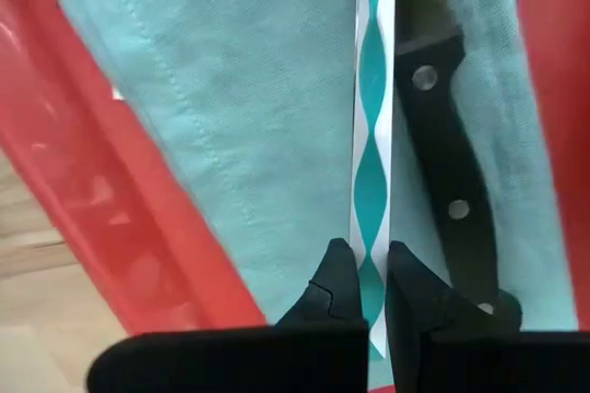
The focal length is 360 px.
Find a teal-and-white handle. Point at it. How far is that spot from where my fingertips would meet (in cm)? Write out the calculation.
Where the fingertips would meet: at (379, 261), depth ≈ 11.0 cm
Teal-and-white handle: at (369, 227), depth ≈ 9.5 cm
Ahead = object depth − fingertip depth = 9.5 − 11.0 = -1.5 cm
Right of the fingertips ≈ -0.4 cm
Down from the fingertips ≈ -1.2 cm
Total distance = √(ahead² + right² + down²) = √((-1.5)² + (-0.4)² + (-1.2)²) = 2.0 cm
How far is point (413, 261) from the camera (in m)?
0.090
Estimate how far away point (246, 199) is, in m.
0.122
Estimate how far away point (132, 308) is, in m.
0.131
